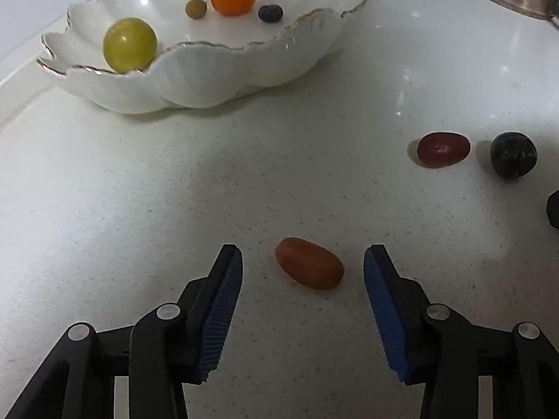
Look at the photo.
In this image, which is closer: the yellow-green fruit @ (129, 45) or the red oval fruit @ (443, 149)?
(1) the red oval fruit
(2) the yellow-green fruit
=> 1
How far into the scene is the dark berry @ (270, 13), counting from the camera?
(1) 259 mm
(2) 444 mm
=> 1
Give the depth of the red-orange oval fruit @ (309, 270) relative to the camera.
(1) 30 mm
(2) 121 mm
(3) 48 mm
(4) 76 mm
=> 2
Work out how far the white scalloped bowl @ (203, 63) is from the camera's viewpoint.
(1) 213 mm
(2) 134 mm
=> 2
